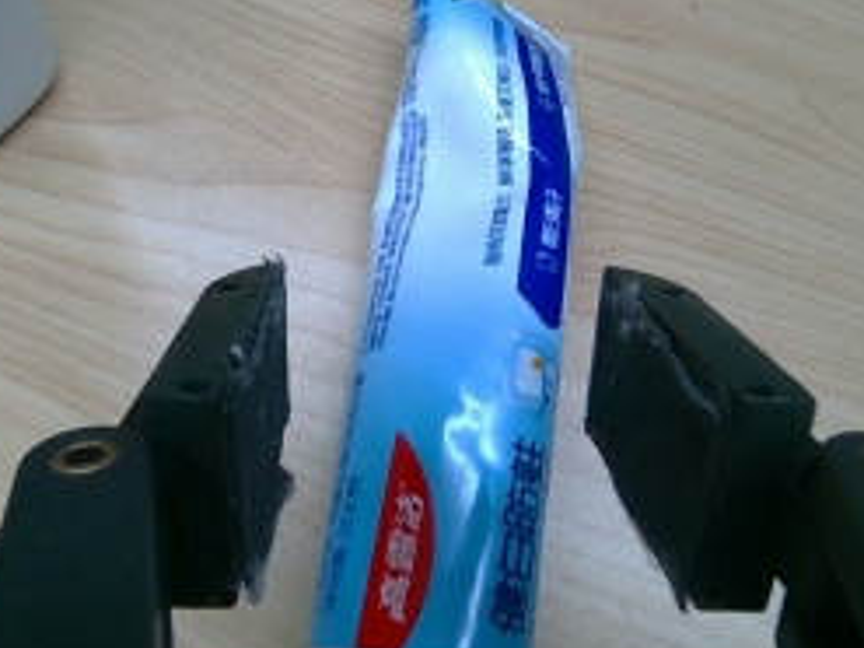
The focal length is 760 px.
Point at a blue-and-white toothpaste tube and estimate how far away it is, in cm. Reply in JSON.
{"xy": [425, 607], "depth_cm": 11.8}
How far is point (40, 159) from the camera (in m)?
0.199
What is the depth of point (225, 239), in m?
0.190
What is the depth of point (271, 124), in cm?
20.9
